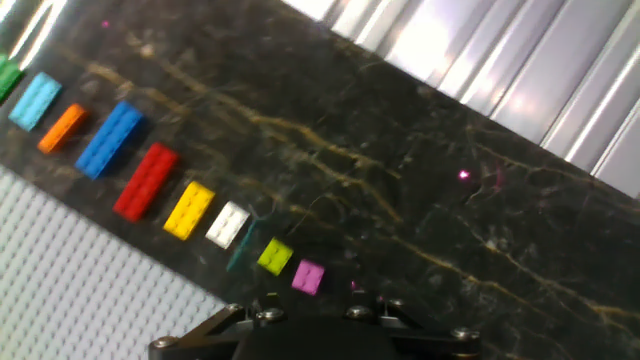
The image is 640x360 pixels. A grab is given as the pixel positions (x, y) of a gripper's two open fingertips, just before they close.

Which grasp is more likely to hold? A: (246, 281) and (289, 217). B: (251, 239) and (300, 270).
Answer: A

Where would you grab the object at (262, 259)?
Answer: [[244, 260], [308, 248]]

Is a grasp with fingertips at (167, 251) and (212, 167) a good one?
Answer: Yes

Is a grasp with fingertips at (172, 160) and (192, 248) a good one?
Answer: No

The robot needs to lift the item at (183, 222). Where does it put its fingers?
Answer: [[167, 255], [214, 164]]

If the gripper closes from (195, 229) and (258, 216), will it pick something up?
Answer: No

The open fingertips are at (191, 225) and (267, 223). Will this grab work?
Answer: No

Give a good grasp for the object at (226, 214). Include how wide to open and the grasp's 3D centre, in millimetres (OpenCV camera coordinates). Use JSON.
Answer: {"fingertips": [[206, 255], [252, 194]], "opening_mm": 49, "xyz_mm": [-60, 32, 291]}

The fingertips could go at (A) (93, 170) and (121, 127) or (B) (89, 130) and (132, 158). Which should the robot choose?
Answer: B

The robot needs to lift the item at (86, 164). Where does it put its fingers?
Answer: [[68, 172], [159, 111]]

